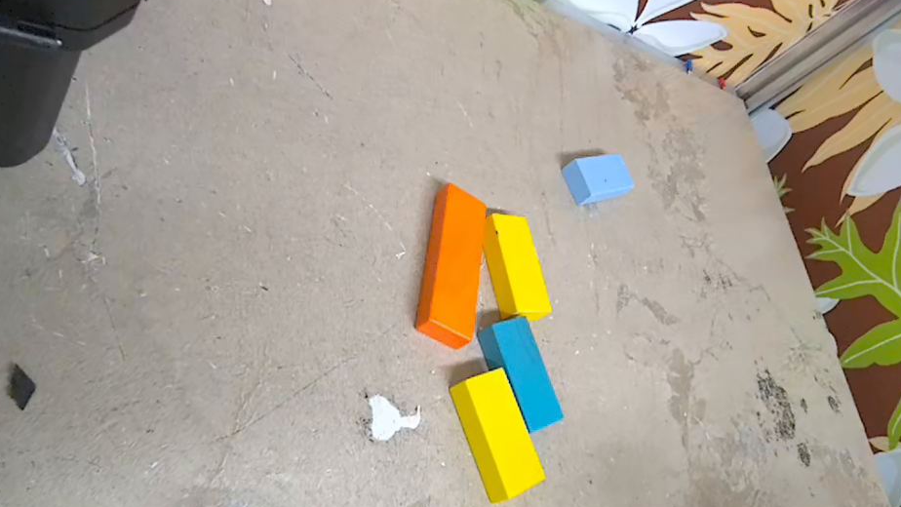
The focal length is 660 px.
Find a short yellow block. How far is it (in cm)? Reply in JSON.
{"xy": [518, 268], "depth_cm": 39.0}
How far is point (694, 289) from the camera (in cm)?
53.7
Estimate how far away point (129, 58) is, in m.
0.301
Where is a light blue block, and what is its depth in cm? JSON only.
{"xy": [596, 177], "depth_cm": 47.7}
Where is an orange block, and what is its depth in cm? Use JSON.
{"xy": [452, 268], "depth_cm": 35.9}
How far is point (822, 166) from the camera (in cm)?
75.7
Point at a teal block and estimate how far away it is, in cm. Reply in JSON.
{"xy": [523, 372], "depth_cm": 36.3}
